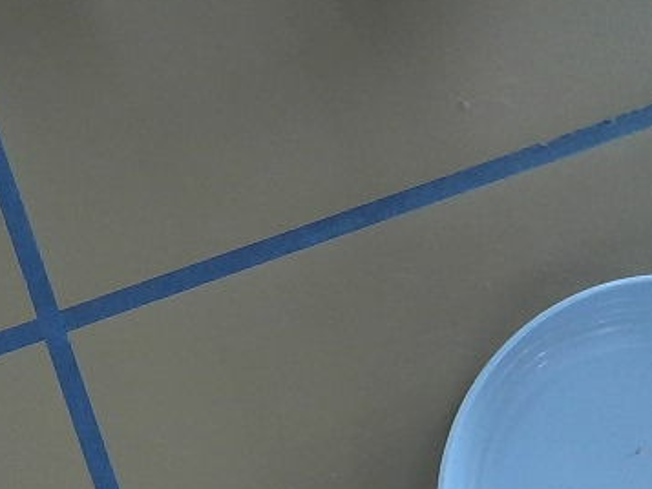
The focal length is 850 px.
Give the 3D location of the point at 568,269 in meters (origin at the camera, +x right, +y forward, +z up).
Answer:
(0.108, 0.393, -0.011)

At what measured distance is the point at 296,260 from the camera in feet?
1.238

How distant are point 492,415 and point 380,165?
120mm

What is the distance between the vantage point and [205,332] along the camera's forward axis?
368 millimetres

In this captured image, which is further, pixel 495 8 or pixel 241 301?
pixel 495 8

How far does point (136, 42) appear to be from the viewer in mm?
382

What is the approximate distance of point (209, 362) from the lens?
366mm

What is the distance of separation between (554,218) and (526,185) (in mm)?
19

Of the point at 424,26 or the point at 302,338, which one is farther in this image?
the point at 424,26

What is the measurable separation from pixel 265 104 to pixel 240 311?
9.4 cm

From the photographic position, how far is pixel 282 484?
36.3 centimetres

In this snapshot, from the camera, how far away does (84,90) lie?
0.376 metres

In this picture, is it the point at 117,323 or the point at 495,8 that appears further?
the point at 495,8

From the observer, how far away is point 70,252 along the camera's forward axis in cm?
36.6

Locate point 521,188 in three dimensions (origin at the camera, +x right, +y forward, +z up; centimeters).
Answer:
(8.7, 39.4, 2.5)

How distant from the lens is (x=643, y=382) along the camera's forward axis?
1.253 feet

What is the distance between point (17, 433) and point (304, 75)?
203 mm

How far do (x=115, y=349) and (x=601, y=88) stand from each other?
0.815ft

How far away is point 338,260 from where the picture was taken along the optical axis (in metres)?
0.380

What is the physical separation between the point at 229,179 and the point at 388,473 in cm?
14.7

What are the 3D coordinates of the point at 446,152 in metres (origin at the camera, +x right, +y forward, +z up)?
(0.054, 0.392, 0.041)
